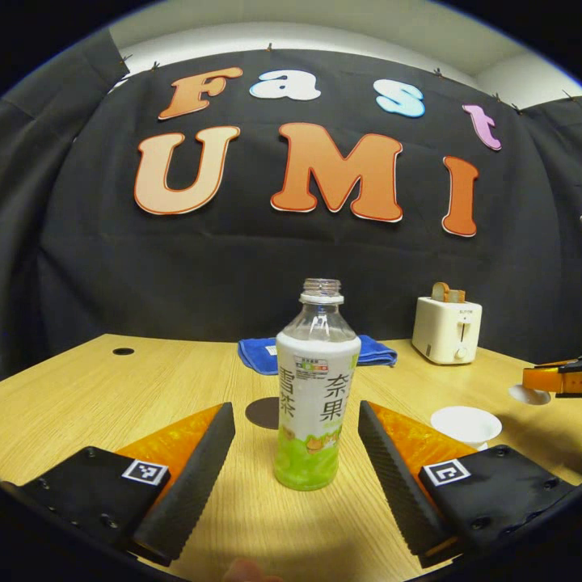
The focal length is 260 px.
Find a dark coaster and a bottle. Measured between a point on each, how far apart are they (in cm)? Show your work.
Dark coaster: pixel (261, 411), depth: about 35.3 cm
Bottle: pixel (318, 342), depth: about 16.0 cm
Difference across the image: about 17.8 cm
Depth difference = 35.3 - 16.0 = 19.3 cm
Straight-line distance = sqrt(difference across the image^2 + depth difference^2) = sqrt(17.8^2 + 19.3^2) = 26.3 cm
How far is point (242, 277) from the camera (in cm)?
66.5
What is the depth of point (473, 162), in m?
0.643
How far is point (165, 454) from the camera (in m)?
0.082
